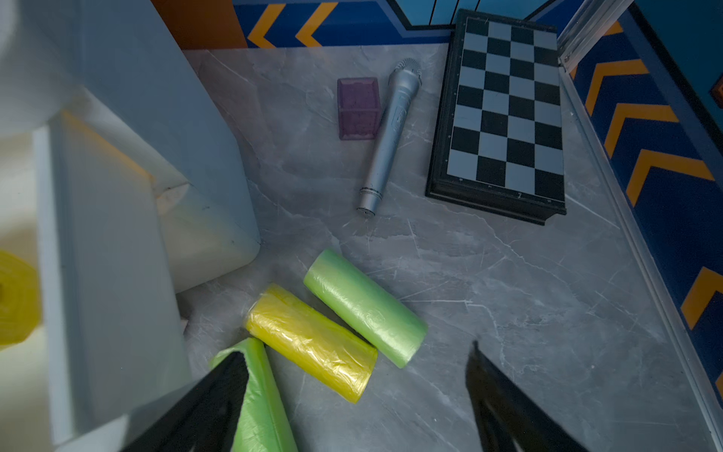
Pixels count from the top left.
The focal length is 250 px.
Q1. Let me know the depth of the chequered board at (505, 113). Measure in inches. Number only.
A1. 13.6

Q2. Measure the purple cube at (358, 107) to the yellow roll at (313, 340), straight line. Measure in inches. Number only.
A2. 10.3

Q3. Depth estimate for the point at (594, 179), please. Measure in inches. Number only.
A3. 14.0

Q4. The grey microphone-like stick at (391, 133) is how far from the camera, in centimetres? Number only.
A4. 33.9

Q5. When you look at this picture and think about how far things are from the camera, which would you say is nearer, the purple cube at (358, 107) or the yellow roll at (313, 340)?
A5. yellow roll

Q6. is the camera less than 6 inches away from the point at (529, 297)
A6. no

